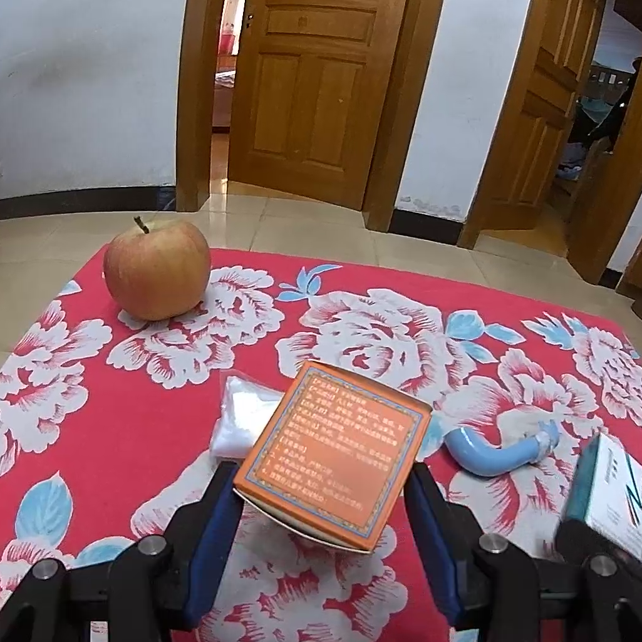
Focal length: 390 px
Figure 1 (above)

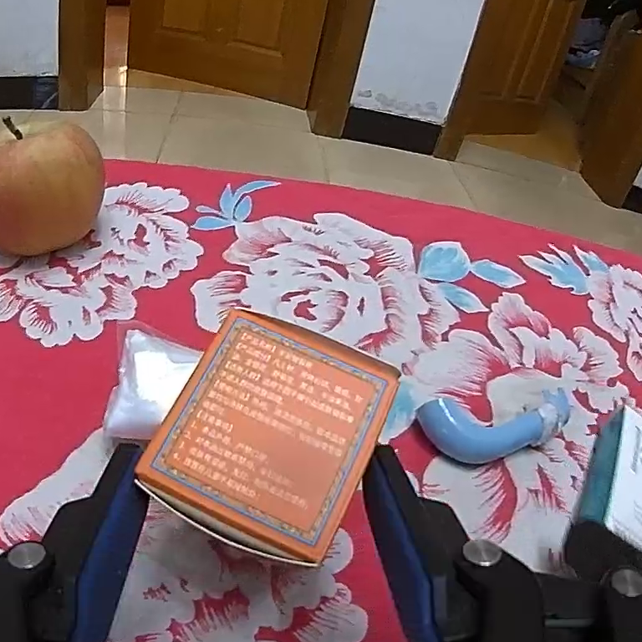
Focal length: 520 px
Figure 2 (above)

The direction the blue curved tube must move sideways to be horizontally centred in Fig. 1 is left.
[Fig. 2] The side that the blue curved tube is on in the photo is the right.
